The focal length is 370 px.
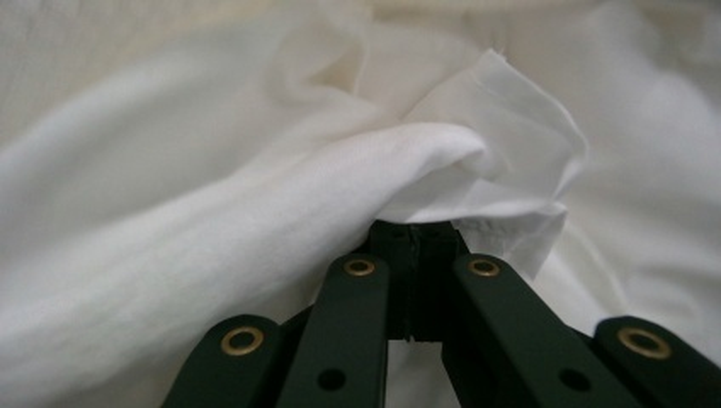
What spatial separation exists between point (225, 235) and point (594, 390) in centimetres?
7.6

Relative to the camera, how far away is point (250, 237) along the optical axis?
3.46 inches

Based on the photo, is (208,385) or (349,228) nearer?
(208,385)

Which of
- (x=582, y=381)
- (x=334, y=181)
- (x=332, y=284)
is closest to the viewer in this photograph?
(x=582, y=381)

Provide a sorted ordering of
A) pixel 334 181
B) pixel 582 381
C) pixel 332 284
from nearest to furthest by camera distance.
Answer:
pixel 582 381 → pixel 332 284 → pixel 334 181

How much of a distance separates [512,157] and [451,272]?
6.1 cm

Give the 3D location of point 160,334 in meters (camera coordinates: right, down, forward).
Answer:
(-0.046, 0.030, 0.085)

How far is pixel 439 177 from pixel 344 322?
57 mm

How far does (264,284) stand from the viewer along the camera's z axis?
90 mm

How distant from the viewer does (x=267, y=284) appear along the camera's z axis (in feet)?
0.295

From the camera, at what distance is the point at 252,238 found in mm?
88

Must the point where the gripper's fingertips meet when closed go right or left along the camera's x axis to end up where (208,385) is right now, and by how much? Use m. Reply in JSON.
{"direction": "left", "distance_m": 0.030}

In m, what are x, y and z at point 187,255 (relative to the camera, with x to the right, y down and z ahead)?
(-0.041, 0.012, 0.087)

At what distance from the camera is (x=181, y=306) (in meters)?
0.085

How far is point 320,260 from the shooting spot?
92 millimetres

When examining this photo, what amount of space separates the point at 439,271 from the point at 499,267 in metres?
0.014

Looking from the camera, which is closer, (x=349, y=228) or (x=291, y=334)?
(x=291, y=334)

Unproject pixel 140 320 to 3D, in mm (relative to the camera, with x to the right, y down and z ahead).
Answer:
(-51, 27, 85)

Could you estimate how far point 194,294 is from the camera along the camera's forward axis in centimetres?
8.6

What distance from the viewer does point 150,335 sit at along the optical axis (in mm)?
85

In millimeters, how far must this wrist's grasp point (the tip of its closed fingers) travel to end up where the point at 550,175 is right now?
52

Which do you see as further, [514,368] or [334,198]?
[334,198]

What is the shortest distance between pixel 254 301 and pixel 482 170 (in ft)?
0.235

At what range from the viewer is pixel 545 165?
0.386 ft

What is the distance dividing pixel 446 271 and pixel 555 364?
3.6 cm

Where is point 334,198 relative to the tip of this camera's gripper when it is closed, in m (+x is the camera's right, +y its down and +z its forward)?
(-0.016, -0.003, -0.021)
